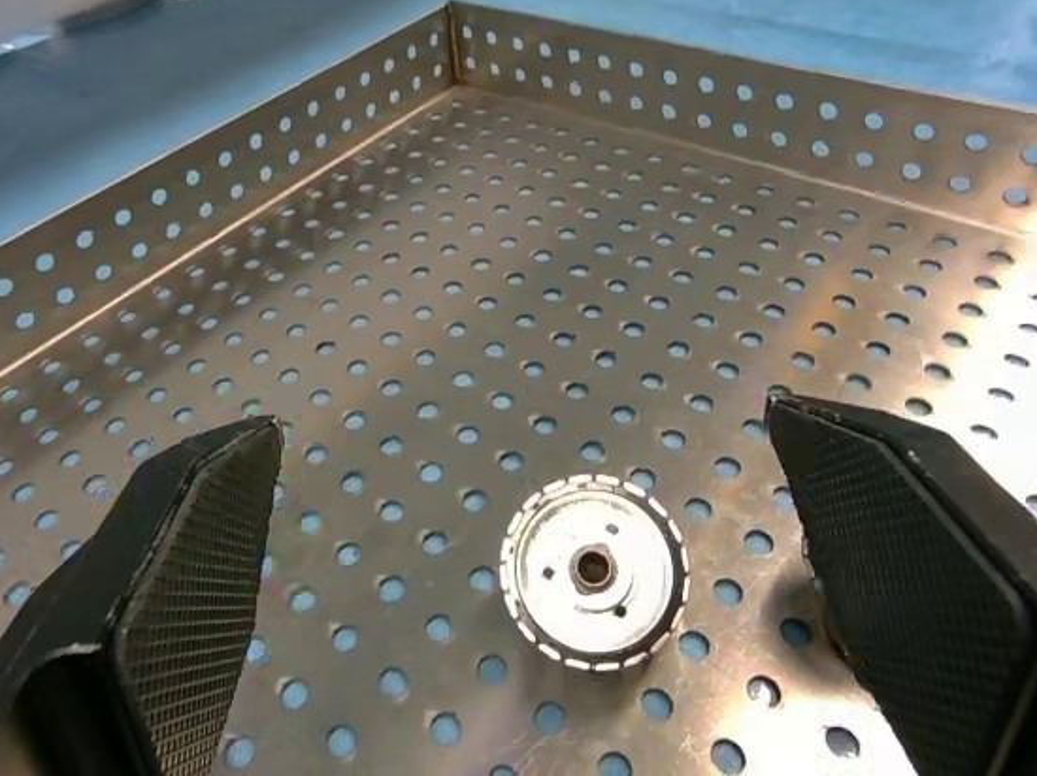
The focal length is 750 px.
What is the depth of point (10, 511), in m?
0.222
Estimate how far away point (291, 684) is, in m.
0.175
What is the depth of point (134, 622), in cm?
6.2
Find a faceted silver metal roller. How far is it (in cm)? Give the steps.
Pixel: (592, 573)
Edge pixels: (594, 475), (594, 669)
Size in the image = 669 - 475 = 194 px
Actual size: about 4.0 cm
Depth = focal length * actual size / size in the image = 750 * 4.0 / 194 = 15.5 cm
